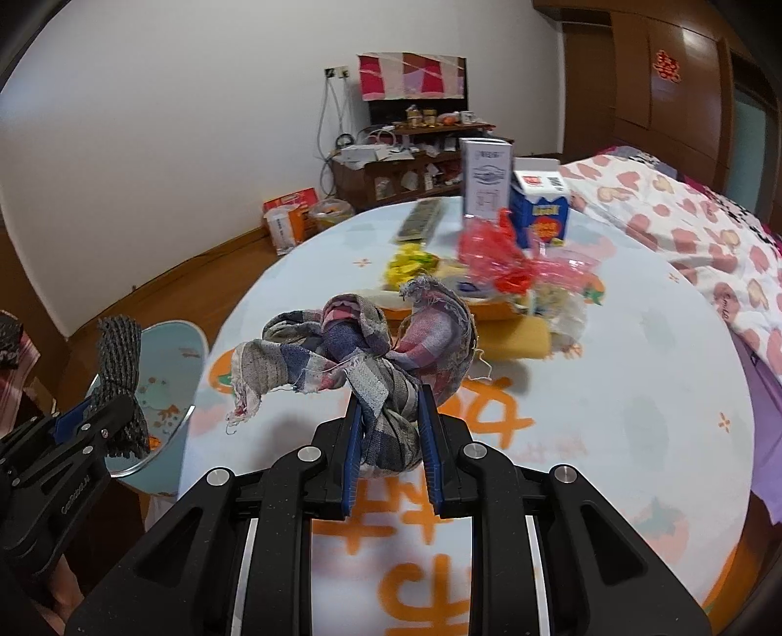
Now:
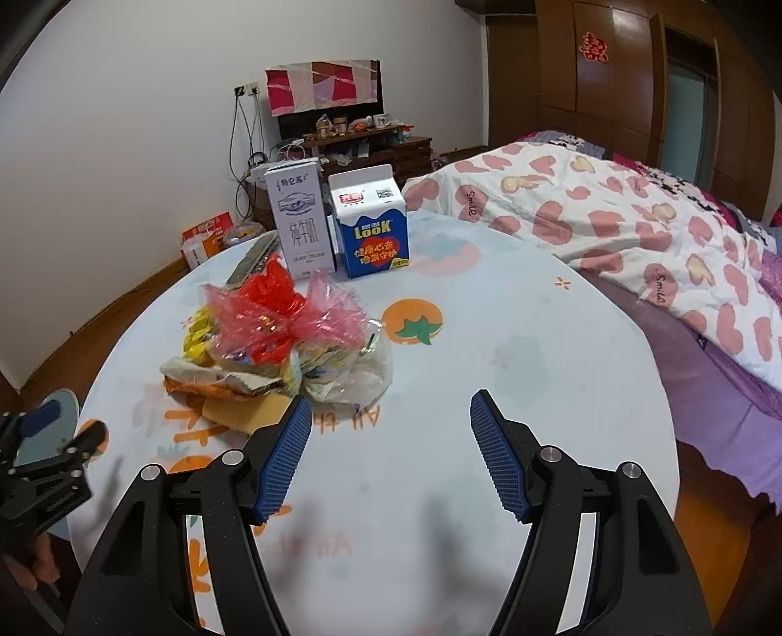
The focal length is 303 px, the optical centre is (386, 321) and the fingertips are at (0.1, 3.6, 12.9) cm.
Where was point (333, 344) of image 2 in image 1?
[555, 288]
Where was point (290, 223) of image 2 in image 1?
[478, 190]
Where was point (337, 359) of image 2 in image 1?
[554, 301]
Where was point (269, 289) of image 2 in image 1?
[500, 235]
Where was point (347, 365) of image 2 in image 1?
[563, 307]
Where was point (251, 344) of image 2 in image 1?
[494, 277]
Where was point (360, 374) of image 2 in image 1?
[570, 316]
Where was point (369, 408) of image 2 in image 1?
[573, 344]
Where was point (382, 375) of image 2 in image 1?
[584, 320]
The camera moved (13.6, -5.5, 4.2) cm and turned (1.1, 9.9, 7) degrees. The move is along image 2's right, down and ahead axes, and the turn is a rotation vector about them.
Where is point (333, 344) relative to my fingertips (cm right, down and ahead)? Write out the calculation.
Match in image 1: (555, 288)
Lens distortion: too large to triangulate
Depth ≈ 21.1 cm
Right of the camera = (x - centre x) × depth / focal length = (333 - 386) × 21.1 / 303 = -3.7 cm
Down from the camera = (y - centre y) × depth / focal length = (344 - 321) × 21.1 / 303 = 1.6 cm
Offset = (right, down, depth) - fingertips = (-3.7, 1.6, 21.1) - (0.1, 3.6, 12.9) = (-3.8, -2.0, 8.2) cm
Is that point where the fingertips would close? no
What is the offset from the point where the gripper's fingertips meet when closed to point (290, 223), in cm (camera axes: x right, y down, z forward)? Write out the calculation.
Match in image 1: (478, 190)
Lens distortion: too large to triangulate
Depth ≈ 30.0 cm
Right of the camera ≈ -10.2 cm
Down from the camera ≈ -10.5 cm
Offset = (right, down, depth) - fingertips = (-10.2, -10.5, 30.0) - (0.1, 3.6, 12.9) = (-10.3, -14.1, 17.1) cm
Is that point where the fingertips would close? no
